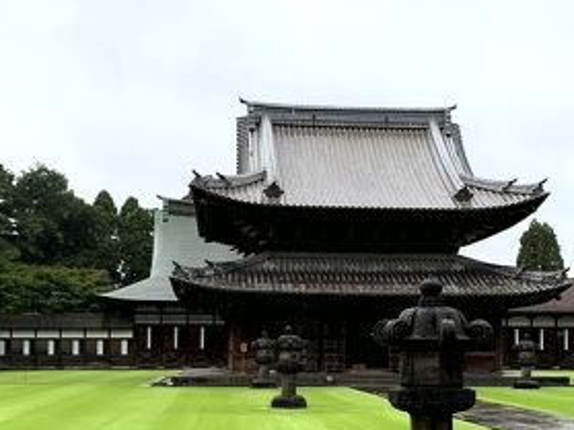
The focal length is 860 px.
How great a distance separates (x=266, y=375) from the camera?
112ft

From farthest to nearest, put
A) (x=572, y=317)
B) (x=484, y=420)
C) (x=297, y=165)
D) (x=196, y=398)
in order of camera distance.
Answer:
1. (x=572, y=317)
2. (x=297, y=165)
3. (x=196, y=398)
4. (x=484, y=420)

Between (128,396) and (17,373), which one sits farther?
(17,373)

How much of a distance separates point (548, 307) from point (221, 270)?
32.2 metres

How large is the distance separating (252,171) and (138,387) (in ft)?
49.5

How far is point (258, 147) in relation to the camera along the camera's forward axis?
4676 centimetres

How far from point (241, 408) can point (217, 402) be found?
278 centimetres

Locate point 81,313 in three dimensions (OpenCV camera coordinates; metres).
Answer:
(-15.43, 7.52, 64.97)

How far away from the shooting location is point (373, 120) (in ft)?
160

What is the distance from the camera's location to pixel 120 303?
197 feet

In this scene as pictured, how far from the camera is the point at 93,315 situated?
63.3 m

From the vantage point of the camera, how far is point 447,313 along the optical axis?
30.1 ft

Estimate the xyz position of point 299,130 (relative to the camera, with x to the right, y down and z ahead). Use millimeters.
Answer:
(724, -4512, 47998)

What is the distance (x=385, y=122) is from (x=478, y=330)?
1573 inches

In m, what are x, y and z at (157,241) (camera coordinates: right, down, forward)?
(-9.92, 2.18, 66.88)

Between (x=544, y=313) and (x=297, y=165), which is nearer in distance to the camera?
(x=297, y=165)

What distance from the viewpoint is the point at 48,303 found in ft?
222

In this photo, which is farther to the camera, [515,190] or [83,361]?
[83,361]

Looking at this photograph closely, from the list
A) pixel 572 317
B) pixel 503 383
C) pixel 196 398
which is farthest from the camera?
pixel 572 317

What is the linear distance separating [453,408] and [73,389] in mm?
26267

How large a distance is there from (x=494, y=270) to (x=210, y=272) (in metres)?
13.1

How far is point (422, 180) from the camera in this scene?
4331 cm

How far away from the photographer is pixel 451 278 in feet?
128
